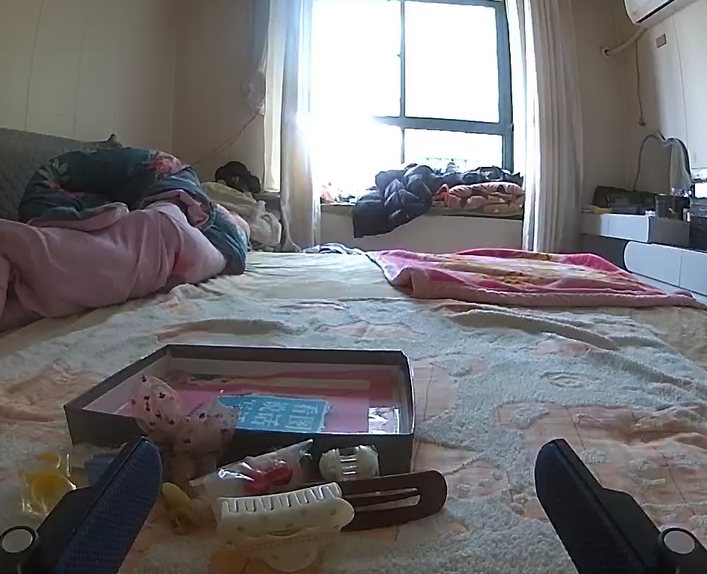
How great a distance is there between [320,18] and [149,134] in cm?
170.0

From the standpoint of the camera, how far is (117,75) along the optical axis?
2269mm

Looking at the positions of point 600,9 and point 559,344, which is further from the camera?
point 600,9

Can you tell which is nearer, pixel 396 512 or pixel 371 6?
pixel 396 512

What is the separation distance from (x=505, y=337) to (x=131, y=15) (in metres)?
2.902

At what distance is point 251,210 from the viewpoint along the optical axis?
8.368 feet

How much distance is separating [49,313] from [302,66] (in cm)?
251.4

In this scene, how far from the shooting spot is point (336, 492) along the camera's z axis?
240 millimetres

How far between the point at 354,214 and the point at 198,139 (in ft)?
4.071

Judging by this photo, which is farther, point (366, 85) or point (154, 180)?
point (366, 85)

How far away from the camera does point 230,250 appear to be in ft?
4.760

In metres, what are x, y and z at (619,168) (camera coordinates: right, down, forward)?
(1.911, -0.878, 2.842)

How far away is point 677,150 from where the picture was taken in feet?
7.380

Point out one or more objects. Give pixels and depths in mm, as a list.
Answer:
- dark brown flat barrette (397,498): 267 mm

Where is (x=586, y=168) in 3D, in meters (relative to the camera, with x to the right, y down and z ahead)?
(1.646, -0.863, 2.889)

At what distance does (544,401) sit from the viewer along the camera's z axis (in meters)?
0.461

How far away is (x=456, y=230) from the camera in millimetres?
3044

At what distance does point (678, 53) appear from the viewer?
204.8 centimetres
